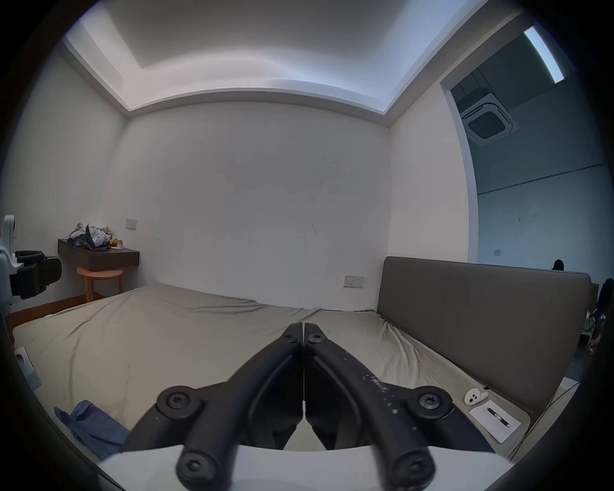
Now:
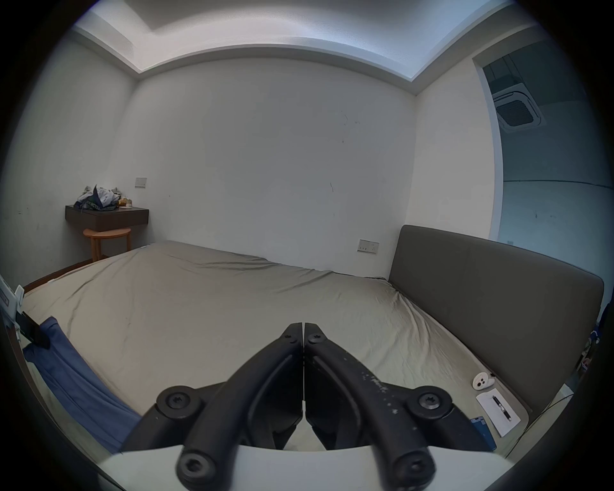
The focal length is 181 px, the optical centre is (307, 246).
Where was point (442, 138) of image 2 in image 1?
[416, 168]
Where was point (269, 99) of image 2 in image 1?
[251, 145]
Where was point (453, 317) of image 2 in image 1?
[441, 340]
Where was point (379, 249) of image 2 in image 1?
[365, 283]
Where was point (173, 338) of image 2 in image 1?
[173, 380]
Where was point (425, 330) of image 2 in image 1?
[414, 356]
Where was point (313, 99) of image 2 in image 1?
[292, 142]
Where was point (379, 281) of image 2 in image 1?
[368, 313]
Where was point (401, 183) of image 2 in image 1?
[380, 216]
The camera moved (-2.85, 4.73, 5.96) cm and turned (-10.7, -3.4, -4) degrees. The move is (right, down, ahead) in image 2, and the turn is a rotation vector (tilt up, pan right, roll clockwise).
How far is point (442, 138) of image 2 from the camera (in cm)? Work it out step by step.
Same point in image 1: (416, 168)
Lens distortion: too large to triangulate
Depth ≈ 94.2 cm
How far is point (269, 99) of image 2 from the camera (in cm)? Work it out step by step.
Same point in image 1: (251, 145)
Lens distortion: too large to triangulate
Depth ≈ 116.7 cm
